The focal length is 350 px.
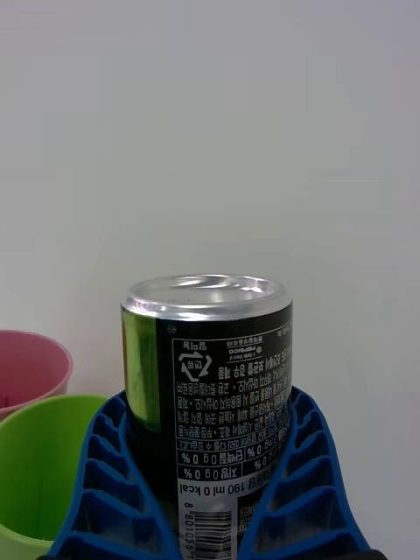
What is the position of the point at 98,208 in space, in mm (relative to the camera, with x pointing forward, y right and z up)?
(498, -156, 107)

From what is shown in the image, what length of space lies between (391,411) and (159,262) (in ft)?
1.075

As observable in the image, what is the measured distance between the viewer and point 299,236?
0.390 meters

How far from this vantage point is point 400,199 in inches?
14.09

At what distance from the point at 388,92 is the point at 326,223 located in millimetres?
146

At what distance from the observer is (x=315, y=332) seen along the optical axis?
0.392 meters

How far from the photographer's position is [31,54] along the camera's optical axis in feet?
1.551

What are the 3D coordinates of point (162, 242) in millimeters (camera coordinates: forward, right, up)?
(456, -58, 53)

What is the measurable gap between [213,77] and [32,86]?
0.888ft

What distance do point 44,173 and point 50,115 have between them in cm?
8.3

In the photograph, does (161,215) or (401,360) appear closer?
(401,360)

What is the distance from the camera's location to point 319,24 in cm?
36.0

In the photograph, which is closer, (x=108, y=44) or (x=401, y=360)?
(x=401, y=360)

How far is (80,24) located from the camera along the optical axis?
0.442m

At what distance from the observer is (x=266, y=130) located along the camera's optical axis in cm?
38.8

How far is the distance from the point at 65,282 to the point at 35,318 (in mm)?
97

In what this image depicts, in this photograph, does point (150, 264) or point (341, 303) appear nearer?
point (341, 303)

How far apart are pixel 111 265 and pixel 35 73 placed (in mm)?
289

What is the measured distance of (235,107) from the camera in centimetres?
39.7

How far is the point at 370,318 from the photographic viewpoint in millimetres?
375

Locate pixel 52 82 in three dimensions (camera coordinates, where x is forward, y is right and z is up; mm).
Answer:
(472, -213, 278)
